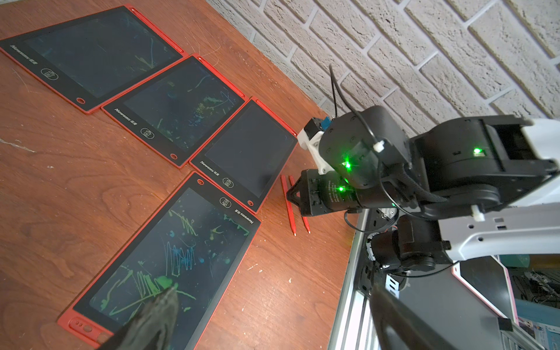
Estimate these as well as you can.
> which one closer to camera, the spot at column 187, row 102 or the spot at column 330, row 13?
The spot at column 187, row 102 is in front.
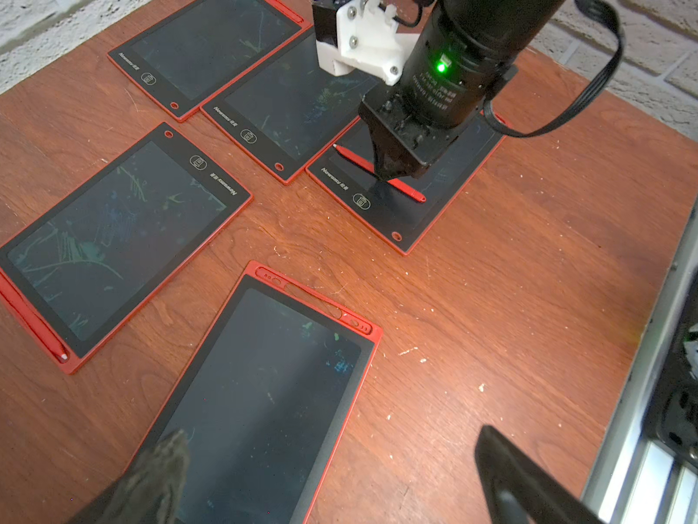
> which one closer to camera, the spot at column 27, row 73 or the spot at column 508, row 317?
The spot at column 508, row 317 is in front.
